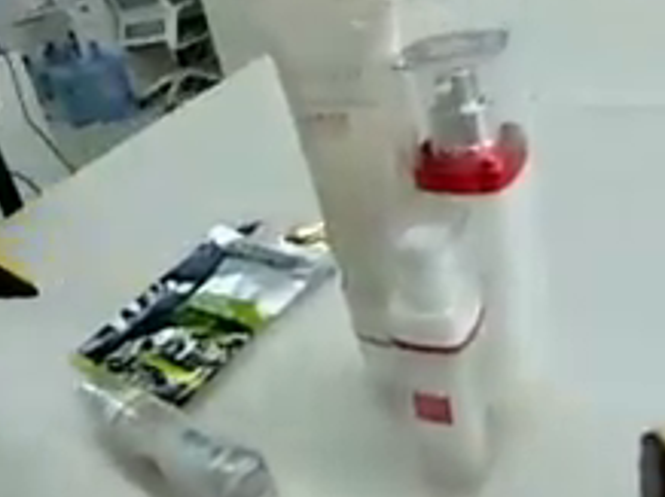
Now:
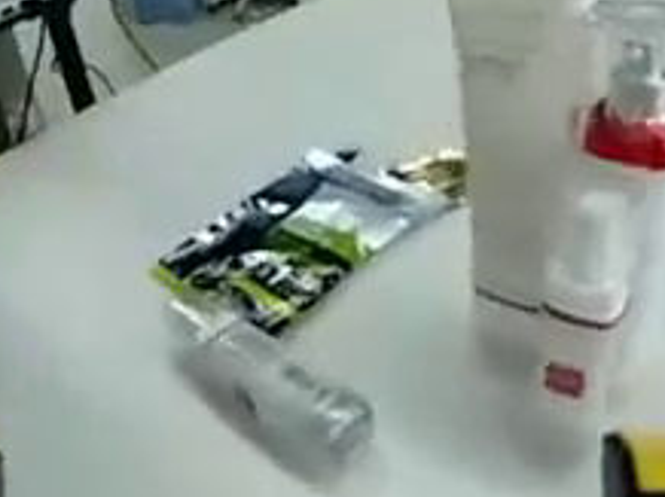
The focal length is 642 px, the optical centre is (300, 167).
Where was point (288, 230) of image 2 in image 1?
[194, 306]
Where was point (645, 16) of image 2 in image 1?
[450, 50]
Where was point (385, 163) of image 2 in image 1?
[284, 230]
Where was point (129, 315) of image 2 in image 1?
[52, 404]
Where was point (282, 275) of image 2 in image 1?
[188, 349]
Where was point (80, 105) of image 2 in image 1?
[9, 211]
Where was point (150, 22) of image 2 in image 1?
[84, 123]
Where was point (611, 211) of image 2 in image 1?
[437, 242]
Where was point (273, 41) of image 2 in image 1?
[178, 127]
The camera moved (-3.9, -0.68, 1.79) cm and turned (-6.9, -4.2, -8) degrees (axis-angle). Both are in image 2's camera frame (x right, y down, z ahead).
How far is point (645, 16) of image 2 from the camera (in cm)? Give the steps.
Match in image 1: (450, 50)
Lens distortion: too large to triangulate
Depth by eye ≈ 18.6 cm
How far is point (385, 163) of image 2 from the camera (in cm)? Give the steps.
Match in image 1: (284, 230)
Lens distortion: small
With the camera's turn undone = (284, 230) rotated by (6.9, 4.2, 8) degrees = (328, 153)
Disparity in x = 328 − 385 = -57 px
Pixels from centre = 328 − 300 = 28 px
Depth = (focal length × move right − pixels from centre × move ahead) / disparity = (642 × (-3.9) − 28 × 1.79) / (-57) = (-2503.8 − 50.12) / (-57) = -2553.92 / (-57) = 44.8 cm
